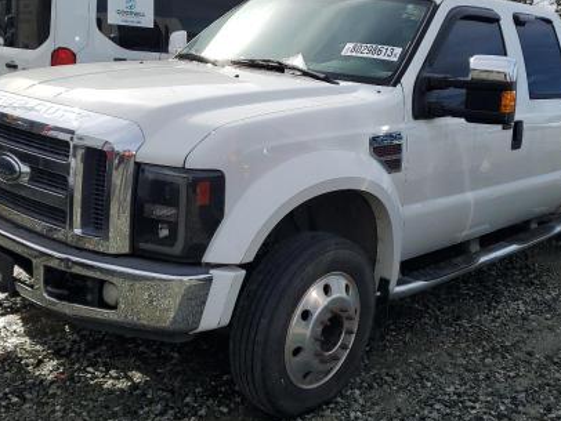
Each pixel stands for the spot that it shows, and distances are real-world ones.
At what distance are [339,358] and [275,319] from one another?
0.52 metres

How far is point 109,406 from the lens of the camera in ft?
10.2

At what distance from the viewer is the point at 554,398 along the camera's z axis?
11.2 ft

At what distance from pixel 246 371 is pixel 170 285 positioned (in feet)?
1.75

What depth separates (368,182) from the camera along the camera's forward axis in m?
3.10

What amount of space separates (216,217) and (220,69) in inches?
52.8

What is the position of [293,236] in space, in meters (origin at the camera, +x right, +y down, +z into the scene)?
(0.06, 0.11, 2.99)

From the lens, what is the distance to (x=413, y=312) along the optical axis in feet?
14.4

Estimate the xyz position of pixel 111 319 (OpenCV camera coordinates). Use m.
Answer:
(-0.63, 0.41, 2.65)

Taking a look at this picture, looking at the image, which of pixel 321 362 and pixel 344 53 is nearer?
pixel 321 362

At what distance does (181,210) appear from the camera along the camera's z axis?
2552 mm

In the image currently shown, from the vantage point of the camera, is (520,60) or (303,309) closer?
(303,309)

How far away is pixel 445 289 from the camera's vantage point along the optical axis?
4.85 meters

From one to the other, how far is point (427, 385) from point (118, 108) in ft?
6.52

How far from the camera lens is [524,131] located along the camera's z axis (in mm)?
4227

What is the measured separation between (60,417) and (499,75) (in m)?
2.39

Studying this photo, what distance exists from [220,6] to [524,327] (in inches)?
230

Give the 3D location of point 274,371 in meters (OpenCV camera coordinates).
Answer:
(-0.02, 0.65, 2.83)

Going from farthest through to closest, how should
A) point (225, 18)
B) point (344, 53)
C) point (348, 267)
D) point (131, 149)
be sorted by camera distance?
point (225, 18)
point (344, 53)
point (348, 267)
point (131, 149)

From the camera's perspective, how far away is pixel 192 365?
11.6ft

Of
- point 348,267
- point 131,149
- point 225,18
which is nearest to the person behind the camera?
point 131,149

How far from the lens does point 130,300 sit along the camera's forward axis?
259 cm

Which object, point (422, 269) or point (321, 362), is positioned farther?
point (422, 269)
